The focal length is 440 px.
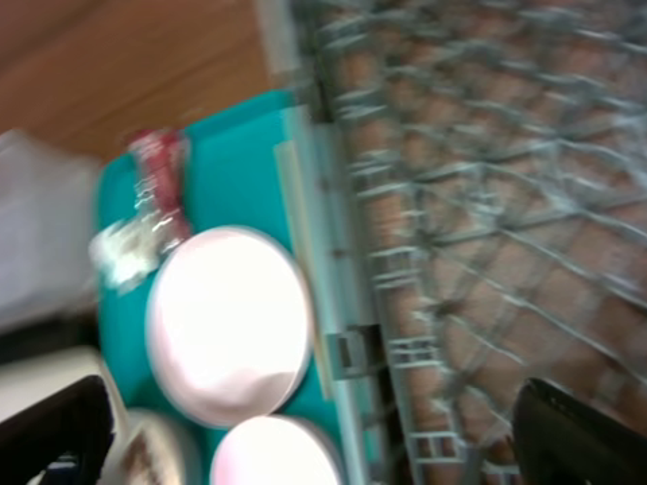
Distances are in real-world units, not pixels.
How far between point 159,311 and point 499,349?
0.330 metres

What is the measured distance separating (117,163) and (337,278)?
0.345 metres

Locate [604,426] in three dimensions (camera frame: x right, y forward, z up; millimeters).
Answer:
(46, 72, -30)

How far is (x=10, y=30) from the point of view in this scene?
590 mm

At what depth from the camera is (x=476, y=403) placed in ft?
1.068

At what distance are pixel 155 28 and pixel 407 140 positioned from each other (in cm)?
36.0

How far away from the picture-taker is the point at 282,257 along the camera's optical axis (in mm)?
398

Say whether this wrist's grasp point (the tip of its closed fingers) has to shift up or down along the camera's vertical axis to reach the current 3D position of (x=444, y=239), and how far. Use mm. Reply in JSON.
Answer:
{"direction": "up", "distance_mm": 37}

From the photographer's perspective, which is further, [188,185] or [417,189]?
[188,185]

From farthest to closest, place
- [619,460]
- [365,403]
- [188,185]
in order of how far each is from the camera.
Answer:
[188,185] → [365,403] → [619,460]

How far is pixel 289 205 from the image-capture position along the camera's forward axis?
41.4cm

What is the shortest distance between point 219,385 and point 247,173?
214 millimetres

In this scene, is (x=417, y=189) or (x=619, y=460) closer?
(x=619, y=460)

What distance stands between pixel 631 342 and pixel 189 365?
0.379m

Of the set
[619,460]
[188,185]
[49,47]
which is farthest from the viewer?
[49,47]

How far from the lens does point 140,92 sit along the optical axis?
1.709ft

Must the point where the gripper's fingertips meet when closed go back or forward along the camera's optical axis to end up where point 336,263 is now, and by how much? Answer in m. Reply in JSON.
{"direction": "forward", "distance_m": 0.209}

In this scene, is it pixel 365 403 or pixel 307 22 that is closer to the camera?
pixel 365 403

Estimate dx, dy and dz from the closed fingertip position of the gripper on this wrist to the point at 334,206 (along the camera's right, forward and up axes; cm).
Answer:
(1.1, 23.4, 6.1)

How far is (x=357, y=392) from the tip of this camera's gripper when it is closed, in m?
0.199

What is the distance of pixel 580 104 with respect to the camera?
309 millimetres

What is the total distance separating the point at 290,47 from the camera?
326mm

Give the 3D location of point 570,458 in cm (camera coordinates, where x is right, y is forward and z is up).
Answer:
(4.3, 7.7, -3.8)

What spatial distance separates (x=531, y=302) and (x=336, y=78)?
0.246 meters

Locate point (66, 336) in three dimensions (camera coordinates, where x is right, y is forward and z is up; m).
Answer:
(-0.318, 0.529, -0.116)

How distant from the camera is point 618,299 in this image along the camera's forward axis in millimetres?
295

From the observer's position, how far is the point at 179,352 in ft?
1.486
